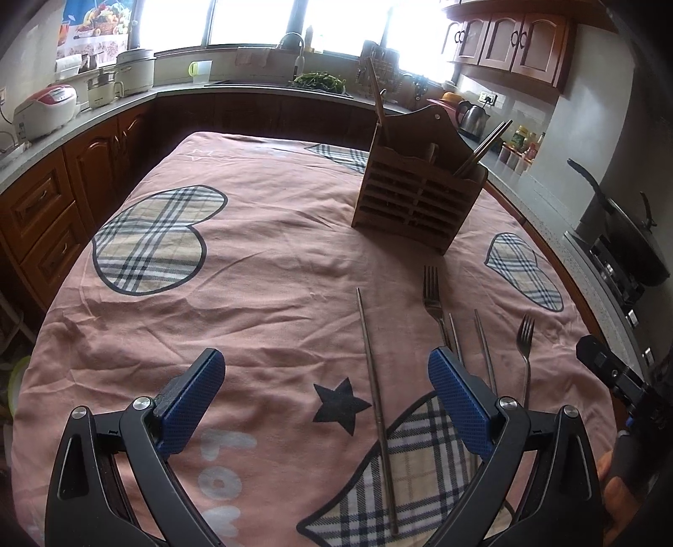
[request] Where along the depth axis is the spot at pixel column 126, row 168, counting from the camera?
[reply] ~0.90 m
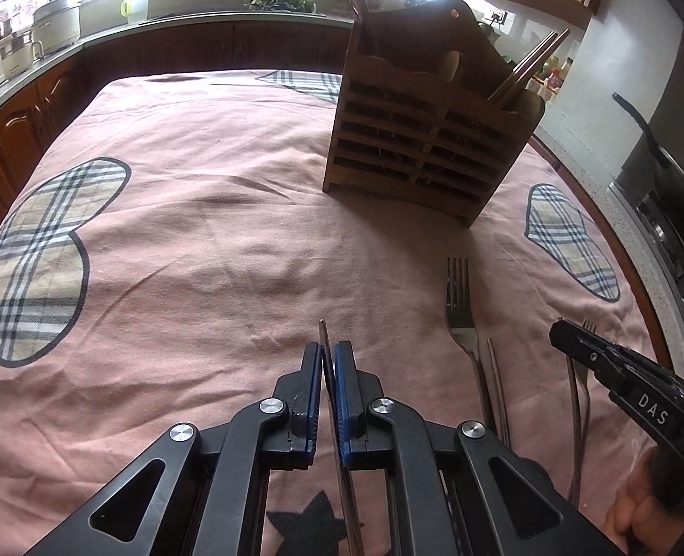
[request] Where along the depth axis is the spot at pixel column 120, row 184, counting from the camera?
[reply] ~0.18 m
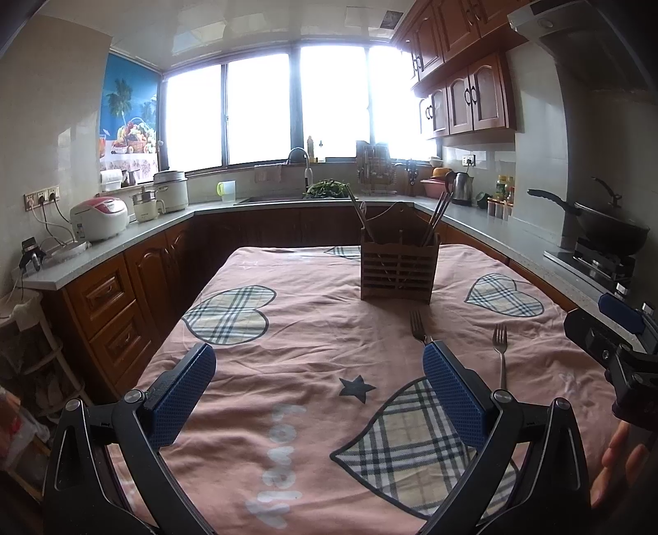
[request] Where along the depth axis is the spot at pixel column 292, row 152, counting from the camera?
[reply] ~1.80 m
